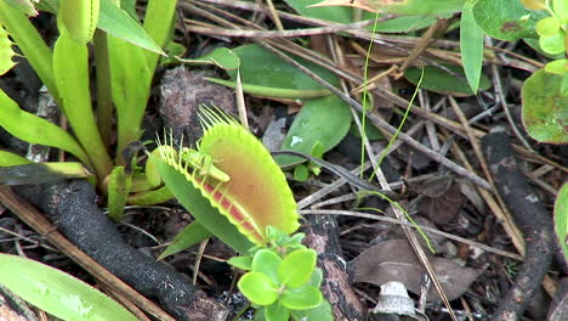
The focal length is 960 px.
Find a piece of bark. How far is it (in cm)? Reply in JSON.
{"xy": [191, 101], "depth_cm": 20.1}
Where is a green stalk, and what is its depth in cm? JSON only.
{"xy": [79, 99], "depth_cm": 18.7}
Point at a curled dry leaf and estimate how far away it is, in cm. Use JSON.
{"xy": [410, 269], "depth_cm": 19.5}
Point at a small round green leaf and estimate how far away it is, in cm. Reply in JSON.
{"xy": [301, 298], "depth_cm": 15.5}
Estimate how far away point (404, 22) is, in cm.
21.4
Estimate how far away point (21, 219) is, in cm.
18.9
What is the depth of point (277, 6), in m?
0.224
